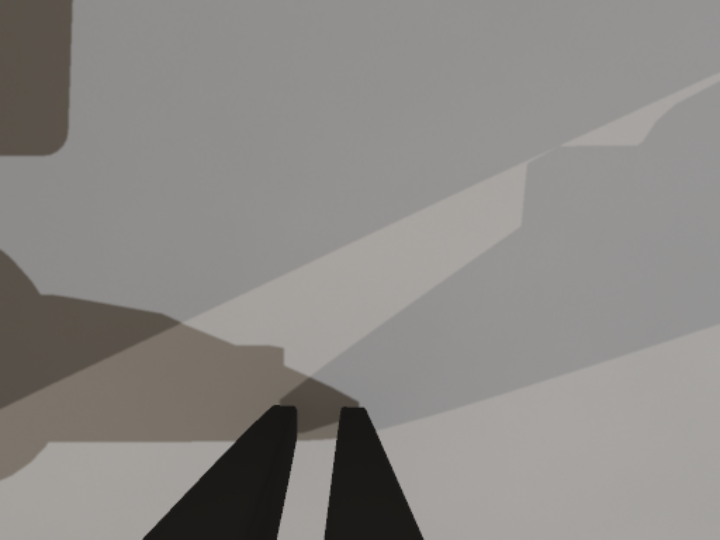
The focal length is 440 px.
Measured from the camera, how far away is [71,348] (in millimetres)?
103

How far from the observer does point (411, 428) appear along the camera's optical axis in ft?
0.361

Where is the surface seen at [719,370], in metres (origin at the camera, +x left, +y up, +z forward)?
(-0.088, -0.025, 0.108)

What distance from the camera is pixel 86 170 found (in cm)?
9.3

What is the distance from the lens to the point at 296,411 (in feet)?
0.347

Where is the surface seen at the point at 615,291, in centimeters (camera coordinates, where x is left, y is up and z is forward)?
(-5.9, -0.5, 10.2)

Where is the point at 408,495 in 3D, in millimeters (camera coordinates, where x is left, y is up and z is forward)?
(-13, -59, 115)

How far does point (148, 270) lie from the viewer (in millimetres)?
98

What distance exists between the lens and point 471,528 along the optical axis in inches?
4.66

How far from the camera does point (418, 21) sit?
87 millimetres

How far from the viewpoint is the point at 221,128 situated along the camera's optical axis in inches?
3.59

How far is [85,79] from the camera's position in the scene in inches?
3.48
